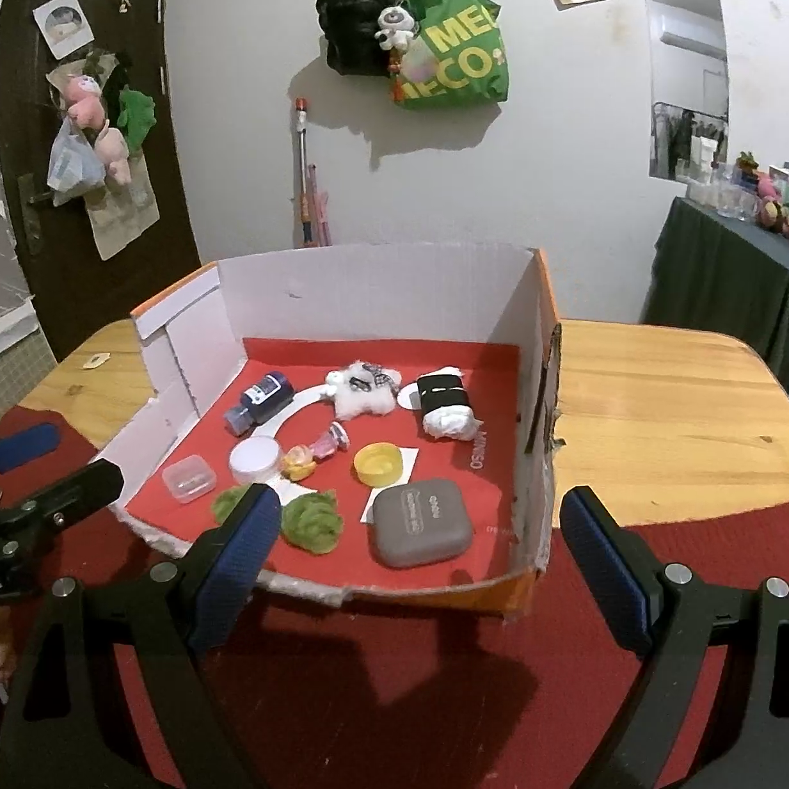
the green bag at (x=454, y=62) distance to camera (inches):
34
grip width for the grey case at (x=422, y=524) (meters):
0.05
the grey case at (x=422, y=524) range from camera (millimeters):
193
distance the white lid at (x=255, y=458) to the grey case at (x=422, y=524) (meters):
0.13
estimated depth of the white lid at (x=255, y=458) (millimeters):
256
